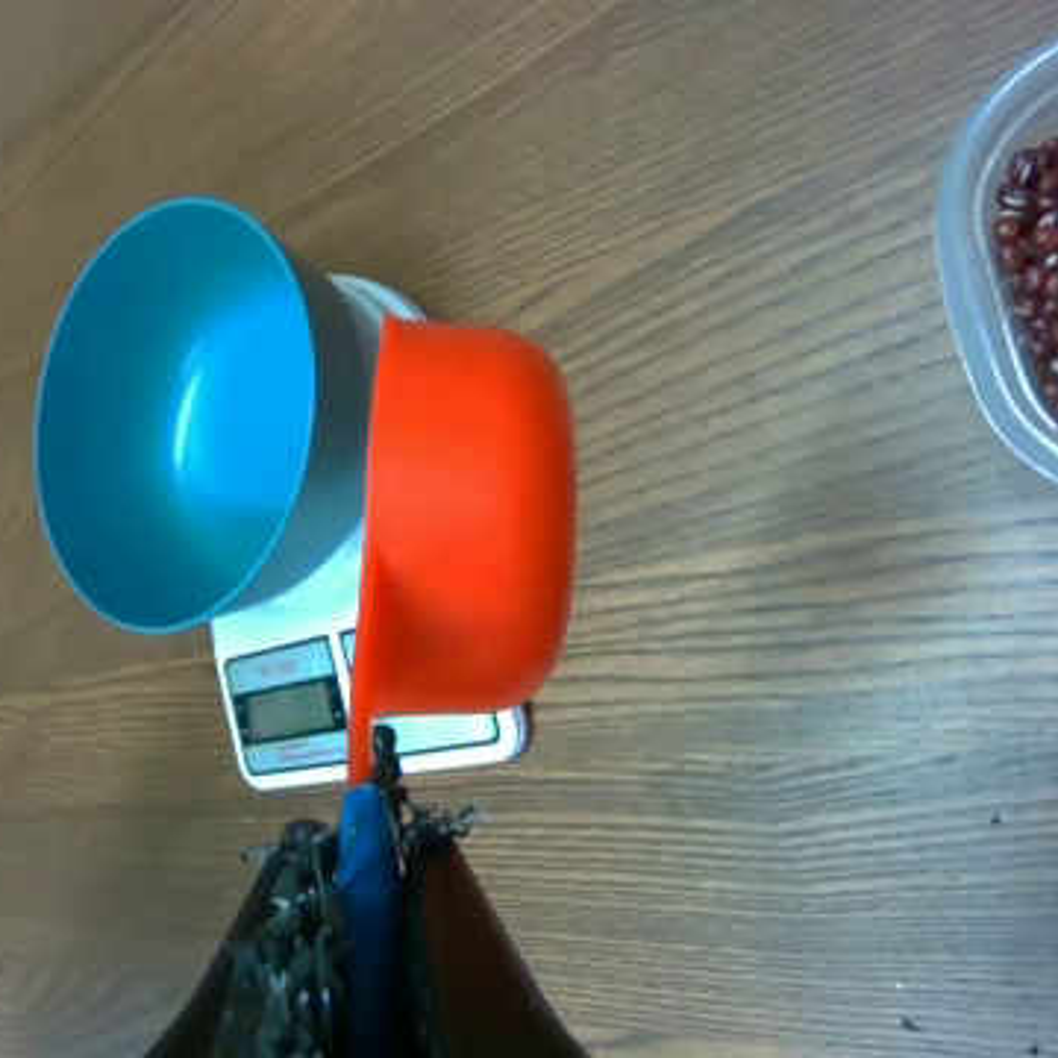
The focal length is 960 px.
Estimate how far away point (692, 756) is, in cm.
33.3
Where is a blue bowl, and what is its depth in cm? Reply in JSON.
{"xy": [204, 398], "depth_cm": 43.9}
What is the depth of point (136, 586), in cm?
39.9
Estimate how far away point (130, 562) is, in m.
0.41
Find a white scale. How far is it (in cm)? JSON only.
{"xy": [289, 636], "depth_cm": 42.3}
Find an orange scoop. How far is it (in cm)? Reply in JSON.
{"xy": [471, 504], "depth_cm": 9.6}
